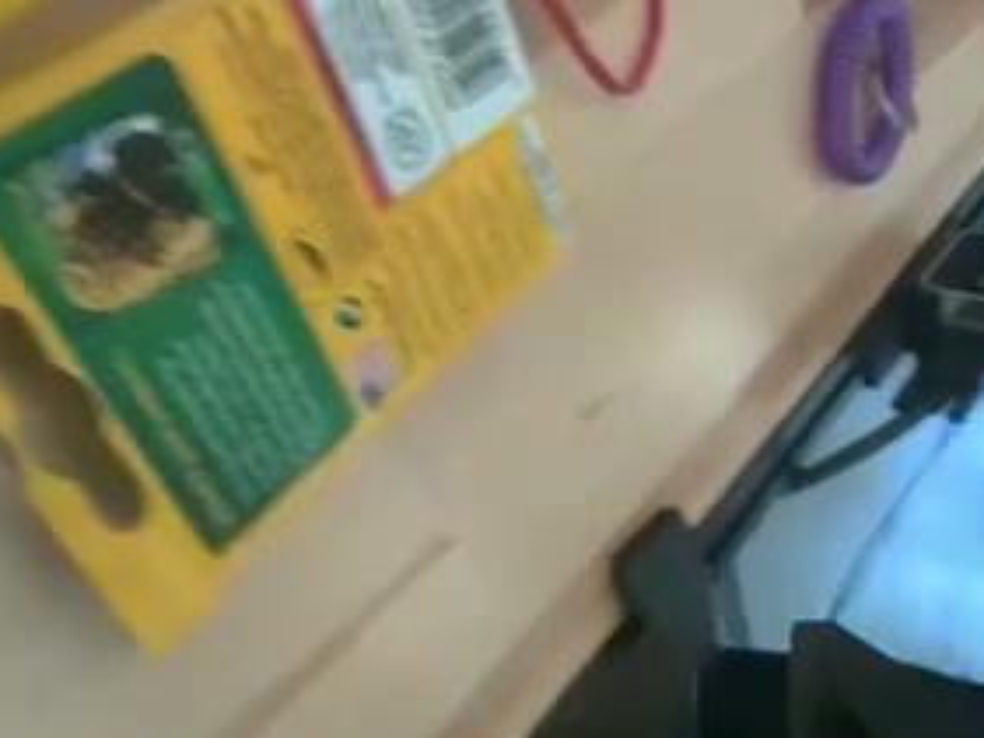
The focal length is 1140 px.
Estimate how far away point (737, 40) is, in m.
0.28
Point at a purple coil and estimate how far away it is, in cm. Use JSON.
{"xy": [863, 106], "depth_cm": 33.3}
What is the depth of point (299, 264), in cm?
16.7
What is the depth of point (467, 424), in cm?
22.0
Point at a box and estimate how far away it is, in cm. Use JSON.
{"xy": [201, 239], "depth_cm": 15.3}
